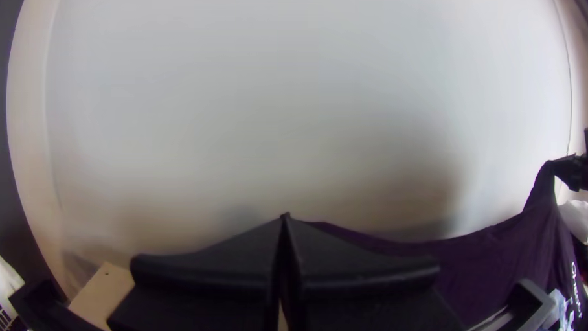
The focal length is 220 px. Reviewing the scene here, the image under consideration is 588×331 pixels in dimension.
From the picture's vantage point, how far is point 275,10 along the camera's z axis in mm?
267

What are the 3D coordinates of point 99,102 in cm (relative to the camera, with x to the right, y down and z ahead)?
(-36.1, -12.0, 28.5)

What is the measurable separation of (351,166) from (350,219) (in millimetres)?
93

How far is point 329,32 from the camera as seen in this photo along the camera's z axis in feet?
0.918

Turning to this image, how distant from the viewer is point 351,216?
0.364 meters

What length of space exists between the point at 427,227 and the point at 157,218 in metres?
0.532

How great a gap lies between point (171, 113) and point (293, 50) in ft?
0.683

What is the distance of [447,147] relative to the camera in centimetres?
33.9

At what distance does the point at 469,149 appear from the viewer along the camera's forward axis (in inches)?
13.45

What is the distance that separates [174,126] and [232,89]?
111 millimetres

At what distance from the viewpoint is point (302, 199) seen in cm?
35.1

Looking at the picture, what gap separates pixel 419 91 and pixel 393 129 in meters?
0.080

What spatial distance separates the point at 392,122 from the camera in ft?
1.057

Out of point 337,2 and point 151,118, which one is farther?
point 151,118

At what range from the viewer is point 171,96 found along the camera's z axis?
29.6 centimetres

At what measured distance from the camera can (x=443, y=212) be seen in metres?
0.380

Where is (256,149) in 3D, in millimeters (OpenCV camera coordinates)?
(-56, -23, 326)

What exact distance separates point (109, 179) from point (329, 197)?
1.378 ft

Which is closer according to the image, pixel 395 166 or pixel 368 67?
pixel 368 67

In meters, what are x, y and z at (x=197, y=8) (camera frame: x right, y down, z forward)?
(-0.144, -0.242, 0.257)
